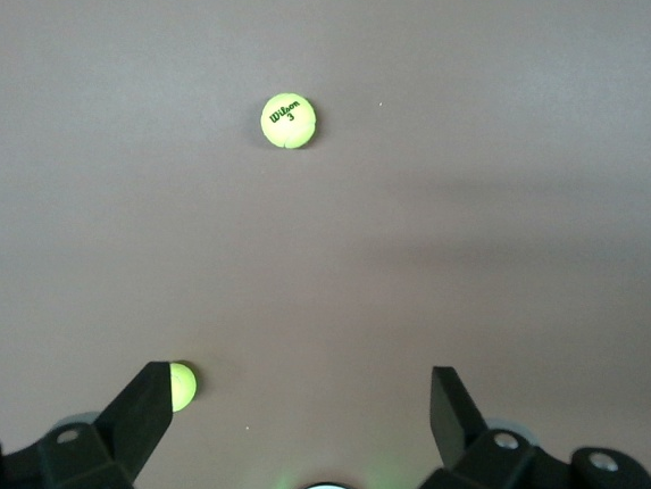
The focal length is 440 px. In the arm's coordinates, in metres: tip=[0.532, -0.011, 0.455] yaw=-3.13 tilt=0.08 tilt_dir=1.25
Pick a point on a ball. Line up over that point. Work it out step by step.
Ball: at (289, 116)
Spot straight below the gripper: (331, 214)
Offset right in the picture ≈ -0.049 m
Offset up in the picture ≈ 0.129 m
Picture right, in the arm's axes = (cos(yaw), sin(yaw)) = (cos(-3.13), sin(-3.13)) = (-1.000, -0.012)
Picture up, in the arm's axes = (-sin(yaw), cos(yaw)) = (0.012, -1.000)
Move = offset right × picture right + offset up × picture up = -0.049 × (-1.000, -0.012) + 0.129 × (0.012, -1.000) = (0.051, -0.128) m
Goal = tip + move = (0.532, -0.011) + (0.051, -0.128) = (0.583, -0.139) m
Length of the move = √(0.051² + (-0.128)²) = 0.138 m
Lined up before the move (within 0.02 m)? 0.138 ≥ 0.02, so no
